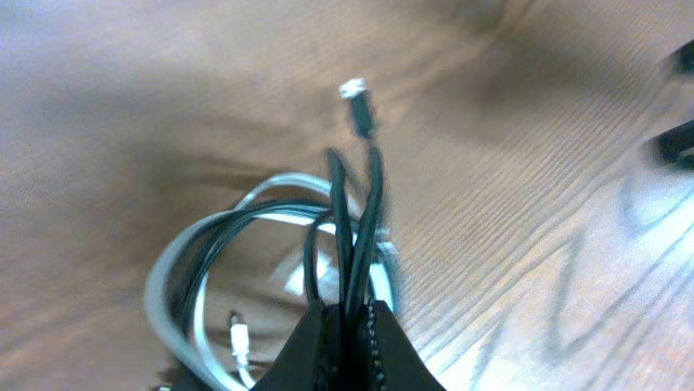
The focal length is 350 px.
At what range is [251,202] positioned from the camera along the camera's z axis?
0.868 ft

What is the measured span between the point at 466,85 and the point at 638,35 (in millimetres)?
242

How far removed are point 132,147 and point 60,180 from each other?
0.052 m

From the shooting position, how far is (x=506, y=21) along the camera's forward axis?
37.1cm

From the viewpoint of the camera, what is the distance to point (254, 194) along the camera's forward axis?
0.267 meters

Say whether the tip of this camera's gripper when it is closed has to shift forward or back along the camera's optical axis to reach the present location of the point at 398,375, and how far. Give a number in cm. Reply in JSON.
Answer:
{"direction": "back", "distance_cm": 3.6}

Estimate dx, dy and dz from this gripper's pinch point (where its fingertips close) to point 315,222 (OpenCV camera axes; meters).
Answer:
(-0.025, -0.014, 0.172)

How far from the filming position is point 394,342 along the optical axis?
70 mm

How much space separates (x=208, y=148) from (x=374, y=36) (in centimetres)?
18.6

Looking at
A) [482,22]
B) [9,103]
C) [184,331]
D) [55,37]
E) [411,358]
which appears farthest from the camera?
[482,22]

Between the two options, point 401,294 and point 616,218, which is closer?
point 401,294

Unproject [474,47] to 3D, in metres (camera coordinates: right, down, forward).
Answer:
(0.125, -0.149, 0.352)

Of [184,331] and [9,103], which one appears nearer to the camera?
[184,331]

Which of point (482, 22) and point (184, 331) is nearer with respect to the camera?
point (184, 331)

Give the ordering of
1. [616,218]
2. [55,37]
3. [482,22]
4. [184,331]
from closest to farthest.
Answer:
[184,331]
[55,37]
[616,218]
[482,22]

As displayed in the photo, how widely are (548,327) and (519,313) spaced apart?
2.5 centimetres

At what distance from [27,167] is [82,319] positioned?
0.116 m

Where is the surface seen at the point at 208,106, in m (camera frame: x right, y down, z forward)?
(-0.114, -0.071, 0.283)

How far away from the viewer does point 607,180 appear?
1.082 feet

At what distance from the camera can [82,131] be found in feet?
0.853

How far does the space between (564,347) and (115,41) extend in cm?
43.6

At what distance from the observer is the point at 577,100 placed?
0.354 metres

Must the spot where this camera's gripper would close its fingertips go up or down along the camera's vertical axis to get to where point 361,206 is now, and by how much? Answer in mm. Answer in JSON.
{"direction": "up", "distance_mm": 25}

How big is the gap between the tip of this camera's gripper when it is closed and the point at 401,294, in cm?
17.8

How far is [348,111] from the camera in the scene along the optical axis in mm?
304

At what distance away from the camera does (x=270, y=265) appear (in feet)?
0.831

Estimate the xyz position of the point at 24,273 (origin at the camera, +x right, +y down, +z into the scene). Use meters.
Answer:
(-0.210, 0.050, 0.226)
